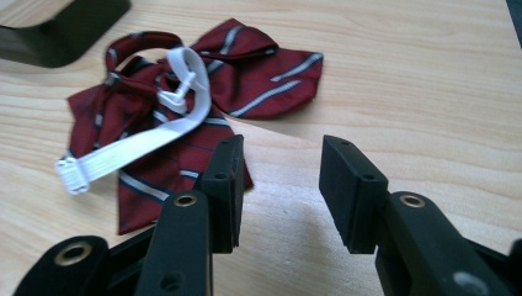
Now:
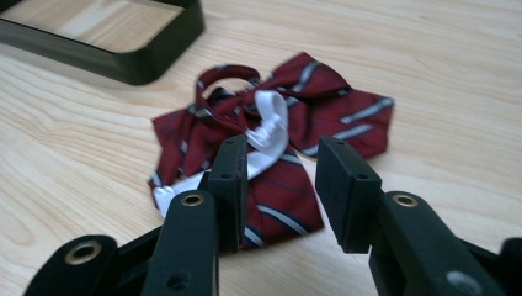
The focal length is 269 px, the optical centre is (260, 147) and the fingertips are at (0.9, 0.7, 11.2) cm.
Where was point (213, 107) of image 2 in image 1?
[131, 77]
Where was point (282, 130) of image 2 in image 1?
[204, 90]
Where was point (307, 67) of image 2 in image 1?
[232, 30]
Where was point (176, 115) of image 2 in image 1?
[93, 91]
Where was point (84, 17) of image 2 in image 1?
out of view
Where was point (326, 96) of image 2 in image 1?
[254, 57]
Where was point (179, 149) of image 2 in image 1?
[93, 123]
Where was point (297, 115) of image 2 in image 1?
[222, 77]
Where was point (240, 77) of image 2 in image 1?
[164, 46]
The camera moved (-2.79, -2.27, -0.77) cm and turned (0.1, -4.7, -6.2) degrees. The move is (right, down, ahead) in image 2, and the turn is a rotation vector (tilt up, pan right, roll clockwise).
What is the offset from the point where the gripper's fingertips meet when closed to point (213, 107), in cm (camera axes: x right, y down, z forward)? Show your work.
In image 1: (131, 77)
Lens distortion: small
With the camera's turn undone = (131, 77) rotated by (-0.1, 4.7, 6.2) degrees = (165, 68)
Shift in x = 165 - 213 = -48 px
Pixels from centre = 165 - 260 = -95 px
Depth = (focal length * move right - pixels from centre * move ahead) / shift = (269 * (-2.79) - (-95) * (-0.77)) / (-48) = (-750.51 - 73.15) / (-48) = -823.66 / (-48) = 17.2 cm
Right of the camera = (x - centre x) * depth / focal length = (213 - 260) * 17.2 / 269 = -3.0 cm
Down from the camera = (y - centre y) * depth / focal length = (107 - 147) * 17.2 / 269 = -2.6 cm
Offset = (right, down, depth) - fingertips = (-3.0, -2.6, 17.2) - (0.9, 0.7, 11.2) = (-3.9, -3.3, 6.0) cm
Is that point where the fingertips would close? no
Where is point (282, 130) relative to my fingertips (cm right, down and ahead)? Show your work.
In image 1: (204, 90)
Lens distortion: small
With the camera's turn undone = (204, 90) rotated by (-0.1, 4.7, 6.2) degrees = (233, 87)
Shift in x = 233 - 282 = -49 px
Pixels from centre = 233 - 260 = -27 px
Depth = (focal length * move right - pixels from centre * move ahead) / shift = (269 * (-2.79) - (-27) * (-0.77)) / (-49) = (-750.51 - 20.79) / (-49) = -771.3 / (-49) = 15.7 cm
Right of the camera = (x - centre x) * depth / focal length = (282 - 260) * 15.7 / 269 = 1.3 cm
Down from the camera = (y - centre y) * depth / focal length = (130 - 147) * 15.7 / 269 = -1.0 cm
Offset = (right, down, depth) - fingertips = (1.3, -1.0, 15.7) - (0.9, 0.7, 11.2) = (0.4, -1.7, 4.5) cm
Is that point where the fingertips would close? no
